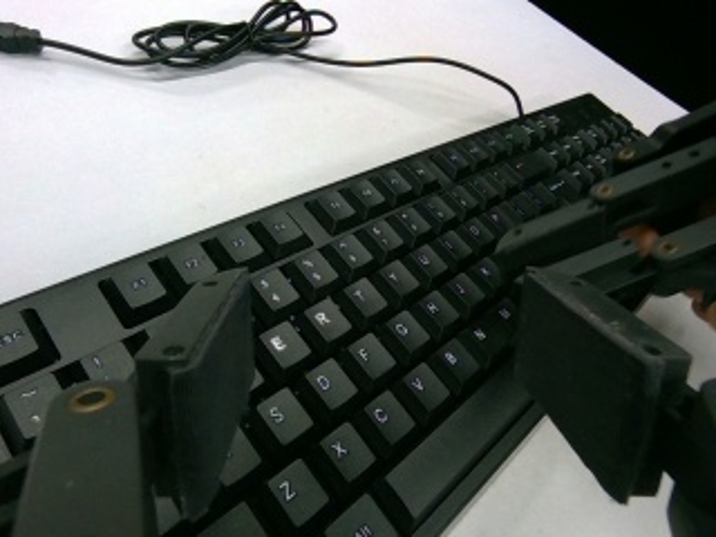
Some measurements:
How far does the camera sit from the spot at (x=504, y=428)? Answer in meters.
Looks like 0.171 m.
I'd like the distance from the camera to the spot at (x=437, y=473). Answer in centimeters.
The camera is 15.0 cm from the spot at (x=437, y=473).
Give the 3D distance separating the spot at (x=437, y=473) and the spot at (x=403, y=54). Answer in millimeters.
My estimate is 307 mm.
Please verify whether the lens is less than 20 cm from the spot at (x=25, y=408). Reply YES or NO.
YES.
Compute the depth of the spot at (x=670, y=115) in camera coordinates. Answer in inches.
Maybe 18.6 in.
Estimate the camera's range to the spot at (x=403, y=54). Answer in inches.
It's about 14.2 in away.
